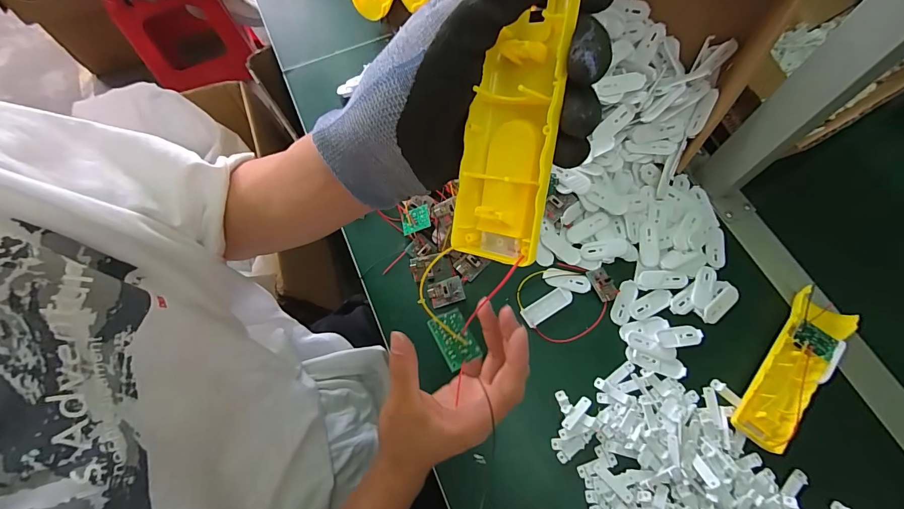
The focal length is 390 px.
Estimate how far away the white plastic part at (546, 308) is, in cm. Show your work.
Endpoints: (525, 322), (570, 291)
Physical span ≈ 5.7 cm
Apparent span = √((570 - 525)² + (322 - 291)²) = 55 px
Distance = focal length × physical span / apparent span = 390 × 5.7 / 55 = 40.4 cm
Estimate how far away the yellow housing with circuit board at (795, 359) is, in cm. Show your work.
Endpoints: (827, 309), (753, 442)
Physical span ≈ 14.4 cm
Apparent span = √((827 - 753)² + (442 - 309)²) = 152 px
Distance = focal length × physical span / apparent span = 390 × 14.4 / 152 = 36.9 cm
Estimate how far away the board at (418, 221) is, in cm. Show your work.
Endpoints: (401, 225), (430, 214)
Physical span ≈ 3.4 cm
Apparent span = √((430 - 401)² + (225 - 214)²) = 31 px
Distance = focal length × physical span / apparent span = 390 × 3.4 / 31 = 42.8 cm
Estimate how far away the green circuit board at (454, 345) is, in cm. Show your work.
Endpoints: (431, 319), (457, 371)
Physical span ≈ 3.9 cm
Apparent span = √((457 - 431)² + (371 - 319)²) = 58 px
Distance = focal length × physical span / apparent span = 390 × 3.9 / 58 = 26.2 cm
